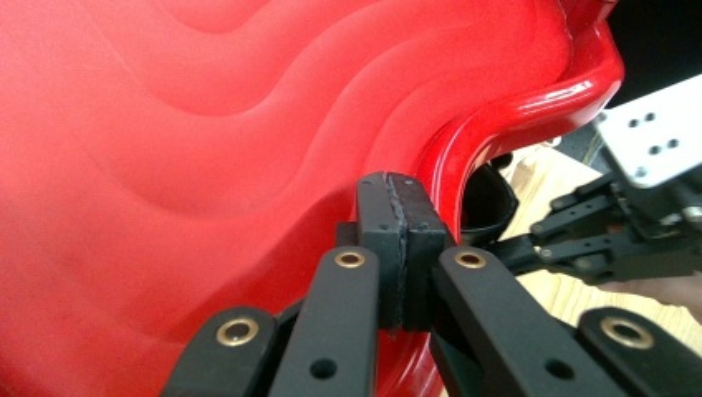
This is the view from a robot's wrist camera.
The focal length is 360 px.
**Is the red shell at pixel (207, 166) more remote from the camera than the point at (391, 91)?**
no

**Does the point at (446, 275) or the point at (267, 146) sit farther from the camera?**
the point at (267, 146)

**Give me the range from the camera to the point at (182, 199).**
0.112 meters

**How much distance separates the camera from the point at (421, 100)?**
0.148 meters

**I'd like to know which is nearer the camera: the point at (421, 33) or the point at (563, 285).**
the point at (421, 33)

**need distance the point at (446, 275) to the red shell at pixel (207, 166)**
0.083 meters

**How far does the point at (267, 146) sit from the point at (421, 100)?**
0.066 meters

